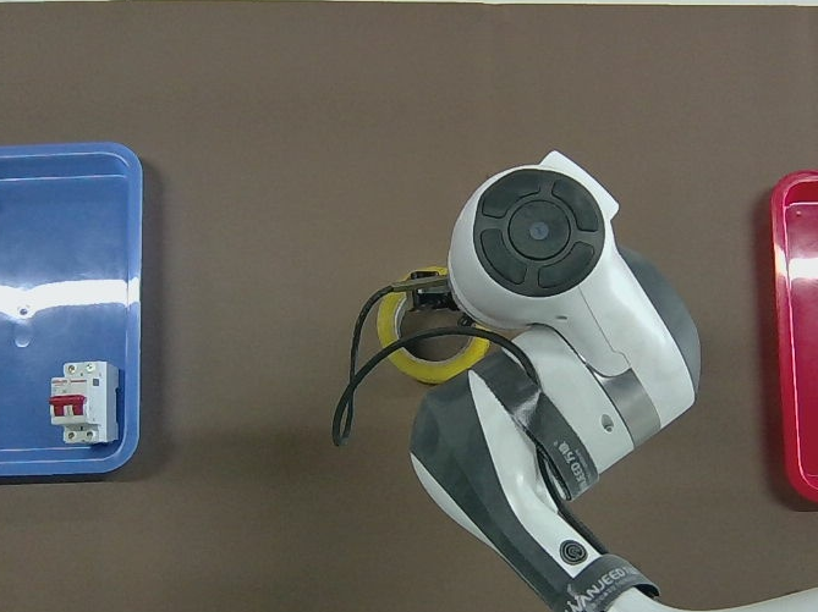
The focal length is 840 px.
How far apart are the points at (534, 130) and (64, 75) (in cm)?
50.1
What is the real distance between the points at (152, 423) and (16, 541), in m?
0.180
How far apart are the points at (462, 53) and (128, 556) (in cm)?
62.1
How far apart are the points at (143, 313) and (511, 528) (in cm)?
54.0
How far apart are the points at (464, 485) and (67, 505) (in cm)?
56.0
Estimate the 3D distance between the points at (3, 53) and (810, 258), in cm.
87.7
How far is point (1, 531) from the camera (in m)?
0.838
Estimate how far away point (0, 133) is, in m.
0.881
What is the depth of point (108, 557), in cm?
82.6
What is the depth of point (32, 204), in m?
0.877
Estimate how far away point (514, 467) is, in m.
0.455
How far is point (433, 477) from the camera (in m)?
0.473
